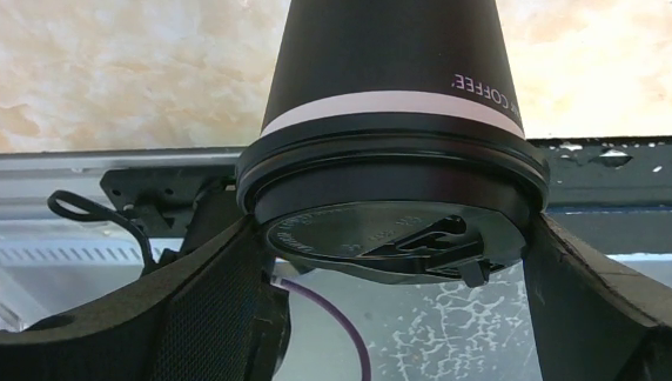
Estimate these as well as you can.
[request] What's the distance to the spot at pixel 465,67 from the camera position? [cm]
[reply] 12.3 cm
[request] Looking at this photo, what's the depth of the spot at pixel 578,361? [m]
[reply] 0.097 m
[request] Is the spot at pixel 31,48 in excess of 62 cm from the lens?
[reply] no
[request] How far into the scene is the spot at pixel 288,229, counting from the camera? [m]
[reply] 0.125 m
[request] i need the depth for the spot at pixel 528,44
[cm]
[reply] 26.6 cm
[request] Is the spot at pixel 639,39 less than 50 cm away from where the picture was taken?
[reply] yes
